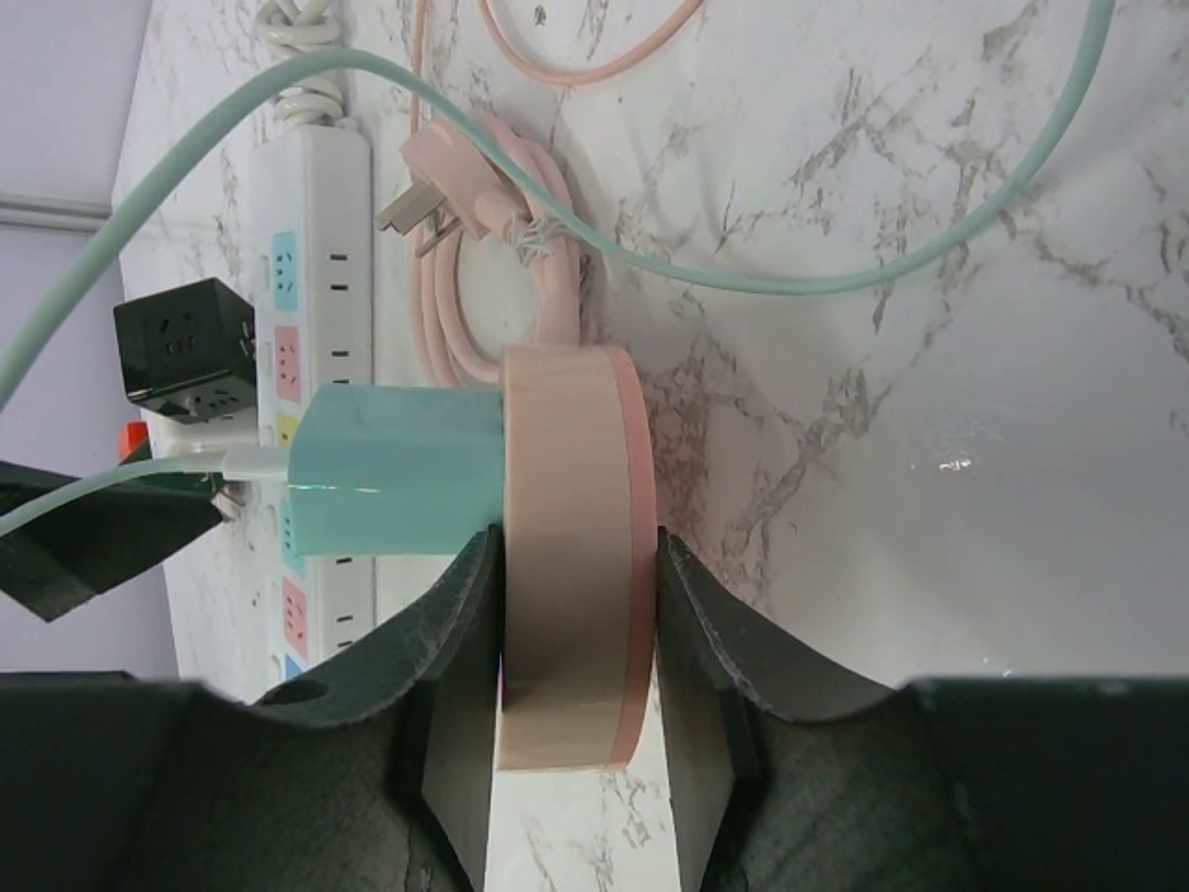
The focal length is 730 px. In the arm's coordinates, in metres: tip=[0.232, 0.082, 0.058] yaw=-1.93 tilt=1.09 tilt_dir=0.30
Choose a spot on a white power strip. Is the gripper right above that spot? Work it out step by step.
White power strip: pixel (311, 175)
Spot straight below the gripper: (739, 518)
Error right in the image ≈ -0.203 m
Error up in the image ≈ 0.122 m
Image right, in the arm's axes = (cos(yaw), sin(yaw)) = (cos(-1.93), sin(-1.93)) = (-0.352, -0.936)
Image up, in the arm's axes = (-sin(yaw), cos(yaw)) = (0.936, -0.352)
Move = error right × image right + error up × image up = -0.203 × (-0.352, -0.936) + 0.122 × (0.936, -0.352) = (0.186, 0.147) m
Goal = tip + move = (0.232, 0.082) + (0.186, 0.147) = (0.418, 0.229) m
Length of the move = √(0.186² + 0.147²) = 0.237 m
Lined up (within 0.02 m)? 0.237 ≥ 0.02, so no
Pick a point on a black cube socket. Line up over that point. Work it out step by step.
Black cube socket: pixel (188, 339)
Spot straight below the gripper: (739, 518)
Error right in the image ≈ -0.329 m
Error up in the image ≈ 0.060 m
Image right, in the arm's axes = (cos(yaw), sin(yaw)) = (cos(-1.93), sin(-1.93)) = (-0.352, -0.936)
Image up, in the arm's axes = (-sin(yaw), cos(yaw)) = (0.936, -0.352)
Move = error right × image right + error up × image up = -0.329 × (-0.352, -0.936) + 0.060 × (0.936, -0.352) = (0.172, 0.287) m
Goal = tip + move = (0.232, 0.082) + (0.172, 0.287) = (0.404, 0.369) m
Length of the move = √(0.172² + 0.287²) = 0.335 m
Lined up before moving (within 0.02 m)? 0.335 ≥ 0.02, so no
